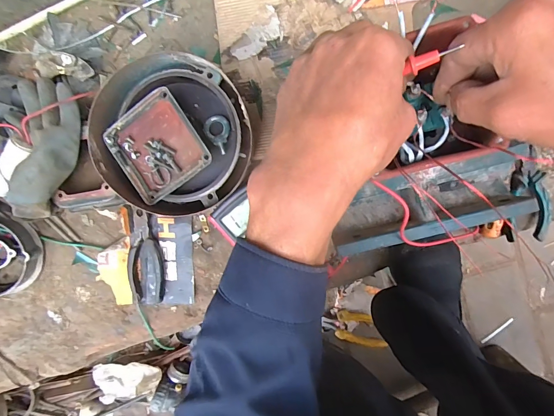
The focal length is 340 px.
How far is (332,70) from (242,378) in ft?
0.570

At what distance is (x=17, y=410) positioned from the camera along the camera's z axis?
70.5cm

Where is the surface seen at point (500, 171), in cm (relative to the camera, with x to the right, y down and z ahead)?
(21.9, -3.6, 33.1)

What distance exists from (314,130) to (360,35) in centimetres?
6.4

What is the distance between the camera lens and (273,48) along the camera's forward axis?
47.4cm

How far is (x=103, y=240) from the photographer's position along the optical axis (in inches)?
21.00

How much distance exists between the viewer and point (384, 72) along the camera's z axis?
0.180m

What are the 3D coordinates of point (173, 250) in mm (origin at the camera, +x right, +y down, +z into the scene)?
(-162, 66, 529)

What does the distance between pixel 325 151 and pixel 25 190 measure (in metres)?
0.438

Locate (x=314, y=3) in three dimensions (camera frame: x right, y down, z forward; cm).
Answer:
(5.2, -28.4, 46.8)

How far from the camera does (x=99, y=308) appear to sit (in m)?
0.551

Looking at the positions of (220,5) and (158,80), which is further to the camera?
(220,5)

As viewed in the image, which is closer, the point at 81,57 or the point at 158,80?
the point at 158,80

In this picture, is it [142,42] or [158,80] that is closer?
[158,80]

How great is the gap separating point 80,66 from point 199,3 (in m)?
0.189

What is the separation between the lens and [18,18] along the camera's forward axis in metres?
0.485

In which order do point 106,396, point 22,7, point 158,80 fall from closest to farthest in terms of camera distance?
point 158,80
point 22,7
point 106,396

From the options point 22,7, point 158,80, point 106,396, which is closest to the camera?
point 158,80

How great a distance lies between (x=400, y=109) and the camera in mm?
191

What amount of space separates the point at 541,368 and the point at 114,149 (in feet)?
2.845

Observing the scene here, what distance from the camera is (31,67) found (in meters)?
0.470

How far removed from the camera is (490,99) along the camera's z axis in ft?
0.638

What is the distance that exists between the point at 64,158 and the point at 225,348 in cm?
39.4
